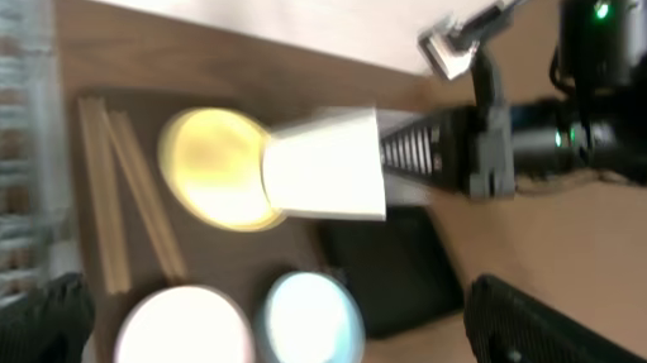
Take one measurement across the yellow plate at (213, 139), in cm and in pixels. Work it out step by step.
Actual span ≈ 17.3 cm
Edge pixels: (206, 109), (228, 229)
Span in the image = √((228 − 206)² + (229 − 109)²) = 122 px
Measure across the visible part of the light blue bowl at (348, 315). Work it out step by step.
Actual span ≈ 13.2 cm
Edge pixels: (256, 325), (362, 325)
Span in the image = 362 − 256 = 106 px
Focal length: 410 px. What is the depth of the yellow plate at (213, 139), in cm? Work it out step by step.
Distance = focal length × actual span ÷ span in the image = 410 × 17.3 ÷ 122 = 58.1 cm
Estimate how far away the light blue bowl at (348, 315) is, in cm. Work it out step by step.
Distance = focal length × actual span ÷ span in the image = 410 × 13.2 ÷ 106 = 51.1 cm
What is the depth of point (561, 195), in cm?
86.5
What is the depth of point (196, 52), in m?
0.674
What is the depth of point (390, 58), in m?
1.010
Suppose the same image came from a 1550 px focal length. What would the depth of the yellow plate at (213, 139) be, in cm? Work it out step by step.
Distance = focal length × actual span ÷ span in the image = 1550 × 17.3 ÷ 122 = 219.8 cm
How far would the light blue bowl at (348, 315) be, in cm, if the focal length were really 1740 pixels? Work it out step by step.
Distance = focal length × actual span ÷ span in the image = 1740 × 13.2 ÷ 106 = 216.7 cm
